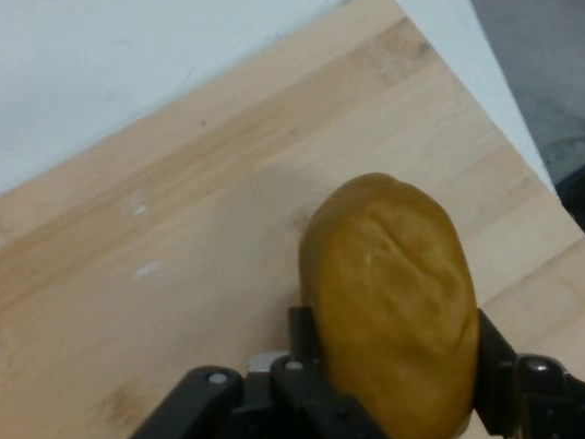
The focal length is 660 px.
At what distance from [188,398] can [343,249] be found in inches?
2.64

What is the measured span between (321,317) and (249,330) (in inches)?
3.76

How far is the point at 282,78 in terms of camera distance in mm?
294

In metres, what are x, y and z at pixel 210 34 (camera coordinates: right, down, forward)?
(-0.037, -0.084, 0.299)

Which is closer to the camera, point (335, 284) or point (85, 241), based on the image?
point (335, 284)

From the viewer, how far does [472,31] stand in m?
0.306

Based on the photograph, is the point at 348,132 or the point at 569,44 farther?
the point at 569,44

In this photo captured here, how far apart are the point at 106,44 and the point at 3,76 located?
0.046 m

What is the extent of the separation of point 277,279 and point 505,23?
922mm

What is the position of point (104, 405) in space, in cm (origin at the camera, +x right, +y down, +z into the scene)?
(-7.2, 7.1, 25.2)

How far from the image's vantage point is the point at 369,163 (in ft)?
0.935

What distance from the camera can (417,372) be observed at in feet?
0.520

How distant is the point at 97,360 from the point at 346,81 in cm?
15.8

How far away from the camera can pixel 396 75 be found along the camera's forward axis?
0.972 feet

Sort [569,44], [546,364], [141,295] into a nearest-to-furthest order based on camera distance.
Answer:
[546,364]
[141,295]
[569,44]

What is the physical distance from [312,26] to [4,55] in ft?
0.449

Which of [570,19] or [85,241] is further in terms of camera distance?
[570,19]

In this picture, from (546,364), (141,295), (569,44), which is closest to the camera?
(546,364)

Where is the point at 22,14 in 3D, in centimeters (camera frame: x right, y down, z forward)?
(-12.1, -9.2, 29.7)

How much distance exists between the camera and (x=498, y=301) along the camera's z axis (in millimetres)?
271

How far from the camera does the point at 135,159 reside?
0.919ft

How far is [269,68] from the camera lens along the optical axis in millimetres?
295

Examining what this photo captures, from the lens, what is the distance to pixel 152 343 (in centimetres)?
26.0
